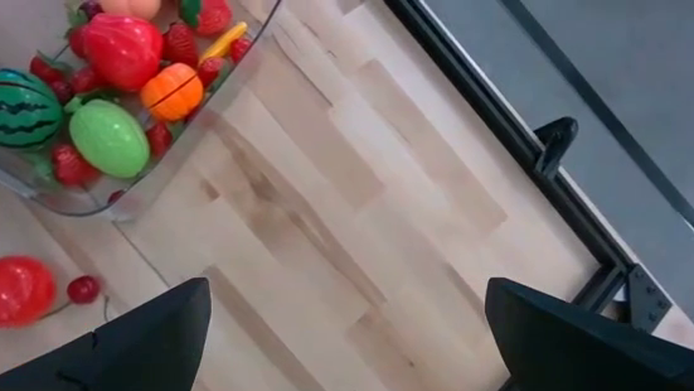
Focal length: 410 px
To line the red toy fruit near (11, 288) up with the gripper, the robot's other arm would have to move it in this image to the right.
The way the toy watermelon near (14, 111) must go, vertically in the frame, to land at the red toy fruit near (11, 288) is down.
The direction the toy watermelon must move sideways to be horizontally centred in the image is right.
